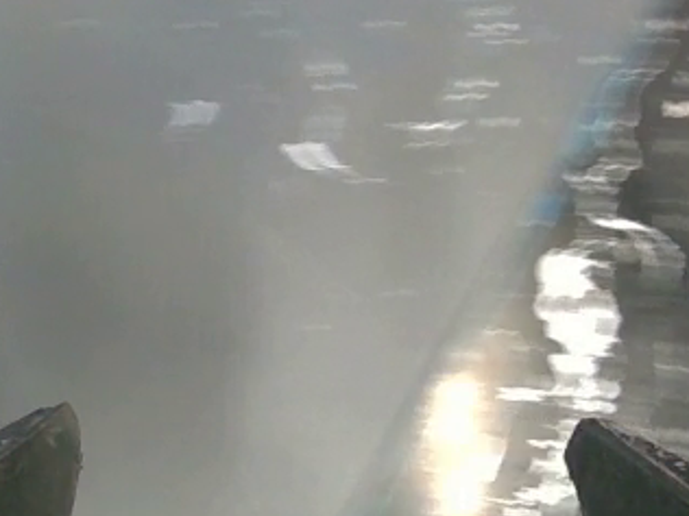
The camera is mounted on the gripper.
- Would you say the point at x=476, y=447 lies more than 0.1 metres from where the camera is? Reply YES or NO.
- YES
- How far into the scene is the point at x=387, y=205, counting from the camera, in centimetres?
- 26 centimetres
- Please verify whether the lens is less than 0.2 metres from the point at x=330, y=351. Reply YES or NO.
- NO
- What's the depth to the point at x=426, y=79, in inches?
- 10 inches
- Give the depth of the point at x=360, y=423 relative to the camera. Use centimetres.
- 26 centimetres
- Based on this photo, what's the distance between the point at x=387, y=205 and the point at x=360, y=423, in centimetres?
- 7 centimetres
